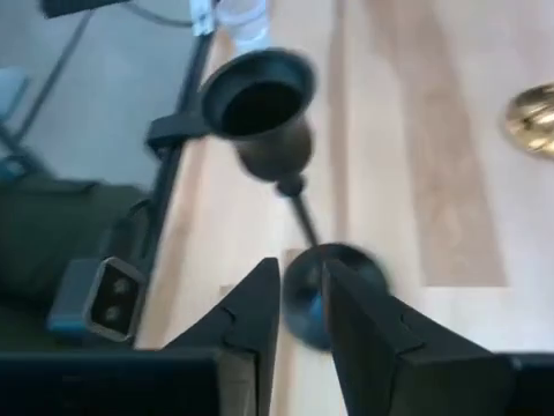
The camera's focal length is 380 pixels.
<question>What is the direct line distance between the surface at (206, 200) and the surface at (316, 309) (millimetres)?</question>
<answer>Roughly 128 mm in a straight line.</answer>
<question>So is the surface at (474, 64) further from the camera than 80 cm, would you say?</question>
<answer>no</answer>
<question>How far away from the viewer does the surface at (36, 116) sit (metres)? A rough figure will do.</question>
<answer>It's about 1.91 m away.</answer>
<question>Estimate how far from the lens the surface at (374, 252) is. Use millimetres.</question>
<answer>It's about 244 mm away.</answer>
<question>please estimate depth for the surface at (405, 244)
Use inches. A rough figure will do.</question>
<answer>10 in, roughly.</answer>
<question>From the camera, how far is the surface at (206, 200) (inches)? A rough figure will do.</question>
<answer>12 in, roughly.</answer>
